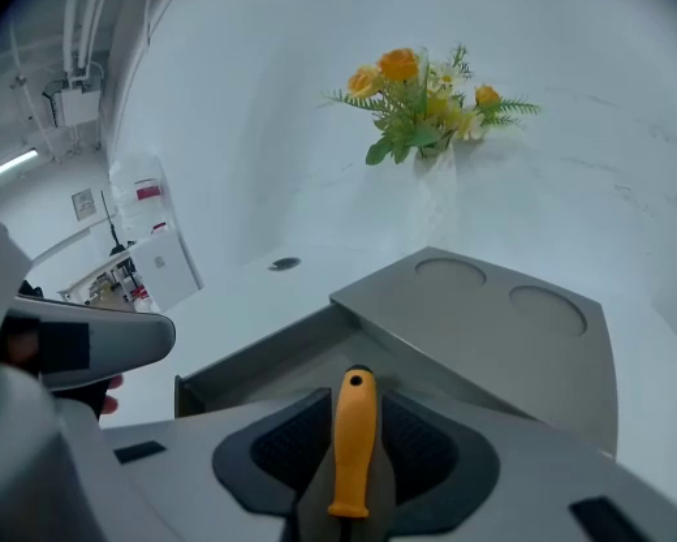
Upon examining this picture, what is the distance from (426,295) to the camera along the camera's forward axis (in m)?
0.165

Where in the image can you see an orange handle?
(352, 437)

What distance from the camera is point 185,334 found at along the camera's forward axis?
0.248 meters

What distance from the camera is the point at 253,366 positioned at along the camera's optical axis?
157mm

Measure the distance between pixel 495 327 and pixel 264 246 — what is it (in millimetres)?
595

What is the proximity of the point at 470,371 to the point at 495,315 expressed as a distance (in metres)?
0.066

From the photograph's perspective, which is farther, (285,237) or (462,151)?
(285,237)

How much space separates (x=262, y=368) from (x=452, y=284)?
0.198 meters

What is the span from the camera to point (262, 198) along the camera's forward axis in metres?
0.512

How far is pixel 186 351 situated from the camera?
0.708 ft

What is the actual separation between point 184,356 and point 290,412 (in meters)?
0.236

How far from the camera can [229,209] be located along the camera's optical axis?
606 mm

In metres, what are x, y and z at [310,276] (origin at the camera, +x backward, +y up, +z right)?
(-0.342, -0.010, -0.049)

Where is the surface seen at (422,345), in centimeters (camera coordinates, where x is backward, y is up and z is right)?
(-11.3, -4.8, 5.4)

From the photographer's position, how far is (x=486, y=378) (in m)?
0.082

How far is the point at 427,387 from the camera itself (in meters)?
0.126

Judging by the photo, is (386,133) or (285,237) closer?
(386,133)

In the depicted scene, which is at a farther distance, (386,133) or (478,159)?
(478,159)
